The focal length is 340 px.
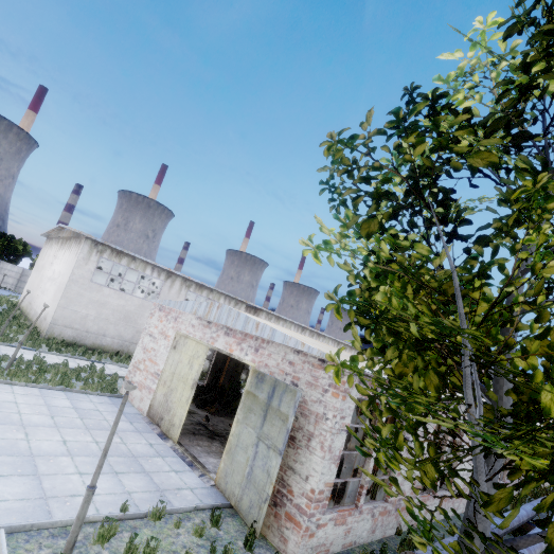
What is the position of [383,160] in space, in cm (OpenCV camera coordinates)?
(156, -171, 516)

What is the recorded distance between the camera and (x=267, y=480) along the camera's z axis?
8.94 m

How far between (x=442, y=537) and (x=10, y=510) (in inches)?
541

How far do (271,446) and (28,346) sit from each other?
1796cm

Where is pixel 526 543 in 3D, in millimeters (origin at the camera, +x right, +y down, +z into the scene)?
(2625, 2823, 3664)

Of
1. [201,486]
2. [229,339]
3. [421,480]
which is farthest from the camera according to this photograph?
[229,339]

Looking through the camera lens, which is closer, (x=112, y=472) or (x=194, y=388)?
(x=112, y=472)

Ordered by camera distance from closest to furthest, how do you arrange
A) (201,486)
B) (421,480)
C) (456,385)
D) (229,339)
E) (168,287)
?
1. (421,480)
2. (456,385)
3. (201,486)
4. (229,339)
5. (168,287)

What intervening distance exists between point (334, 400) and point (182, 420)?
6901 mm

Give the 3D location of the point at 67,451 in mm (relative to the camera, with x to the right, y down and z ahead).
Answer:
(-6237, 5195, 9585)

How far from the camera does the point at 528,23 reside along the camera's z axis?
13.2ft

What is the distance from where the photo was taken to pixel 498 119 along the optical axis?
4266 mm

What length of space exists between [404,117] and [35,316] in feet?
102

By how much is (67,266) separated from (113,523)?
23.1 m

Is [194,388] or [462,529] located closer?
[462,529]

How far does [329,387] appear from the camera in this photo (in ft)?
30.4

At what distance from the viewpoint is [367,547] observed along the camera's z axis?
406 inches

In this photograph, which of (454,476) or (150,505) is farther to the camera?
(150,505)

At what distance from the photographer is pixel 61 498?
24.6 ft

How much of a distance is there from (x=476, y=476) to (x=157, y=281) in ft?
149

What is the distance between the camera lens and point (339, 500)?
12876mm

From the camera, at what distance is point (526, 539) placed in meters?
3.68

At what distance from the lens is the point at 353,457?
788 inches
